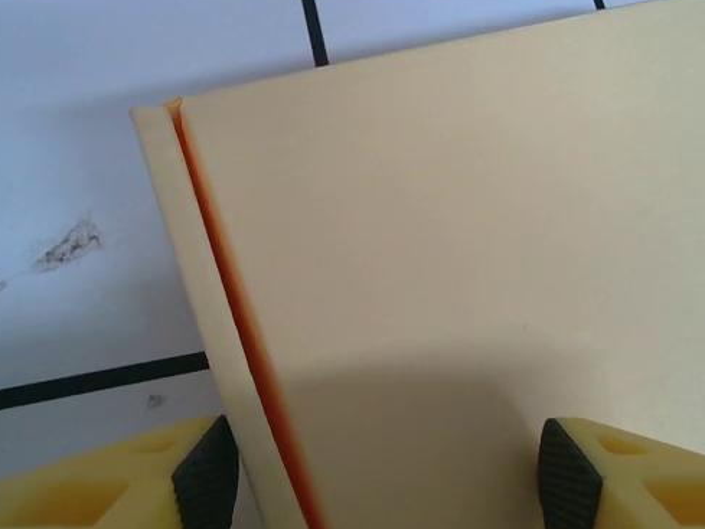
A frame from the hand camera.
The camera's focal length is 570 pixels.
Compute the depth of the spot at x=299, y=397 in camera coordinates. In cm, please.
9.0

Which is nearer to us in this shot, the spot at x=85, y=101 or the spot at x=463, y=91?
spot at x=463, y=91

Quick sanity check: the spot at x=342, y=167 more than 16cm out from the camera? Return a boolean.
false

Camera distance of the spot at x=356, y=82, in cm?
10.8

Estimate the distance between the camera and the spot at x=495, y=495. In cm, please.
9.0

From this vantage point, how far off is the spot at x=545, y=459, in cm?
9.1

